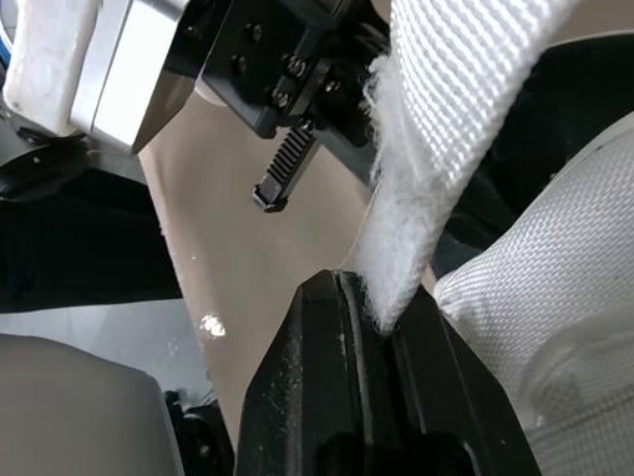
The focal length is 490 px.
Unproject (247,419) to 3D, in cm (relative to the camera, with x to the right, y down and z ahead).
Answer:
(-0.9, 2.3, 6.1)

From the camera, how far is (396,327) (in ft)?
0.220

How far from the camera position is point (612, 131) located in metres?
0.100

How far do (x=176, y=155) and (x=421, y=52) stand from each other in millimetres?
298

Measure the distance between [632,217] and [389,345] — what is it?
5.7cm

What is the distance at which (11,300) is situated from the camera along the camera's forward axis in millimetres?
619

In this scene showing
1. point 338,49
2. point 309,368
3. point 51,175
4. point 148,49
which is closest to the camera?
point 309,368

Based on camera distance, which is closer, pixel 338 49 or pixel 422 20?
pixel 422 20

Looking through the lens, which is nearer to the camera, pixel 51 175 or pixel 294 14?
pixel 294 14

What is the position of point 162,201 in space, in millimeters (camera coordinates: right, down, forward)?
(-111, -26, 347)

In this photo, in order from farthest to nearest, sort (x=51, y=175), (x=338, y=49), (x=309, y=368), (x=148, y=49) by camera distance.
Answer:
(x=51, y=175) > (x=338, y=49) > (x=148, y=49) > (x=309, y=368)

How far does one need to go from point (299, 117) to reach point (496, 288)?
0.069 meters

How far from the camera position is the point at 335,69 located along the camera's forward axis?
0.420 feet

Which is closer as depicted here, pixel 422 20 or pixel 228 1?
pixel 422 20

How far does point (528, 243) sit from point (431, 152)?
0.050 m

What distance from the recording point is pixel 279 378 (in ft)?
0.206

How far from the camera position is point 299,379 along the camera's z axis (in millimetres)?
61

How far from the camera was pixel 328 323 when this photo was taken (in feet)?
0.219

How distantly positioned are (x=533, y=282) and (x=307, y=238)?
146 mm

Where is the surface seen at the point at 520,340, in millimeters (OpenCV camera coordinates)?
(40, 20, 96)

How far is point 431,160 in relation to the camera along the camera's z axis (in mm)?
65

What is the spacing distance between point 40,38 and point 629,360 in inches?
4.71

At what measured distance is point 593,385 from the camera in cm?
8.0
